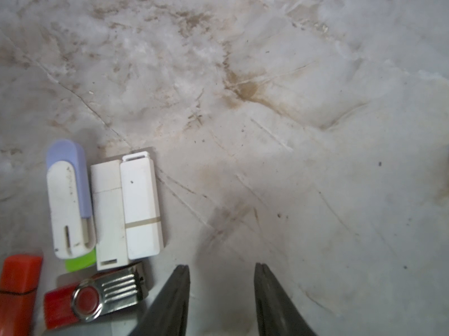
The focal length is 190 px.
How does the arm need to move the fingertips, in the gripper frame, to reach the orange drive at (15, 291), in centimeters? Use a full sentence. The move that takes the tool tip to the orange drive at (15, 291), in its own frame, is 11.7 centimetres to the left, 1.8 centimetres down and 0.2 centimetres forward.
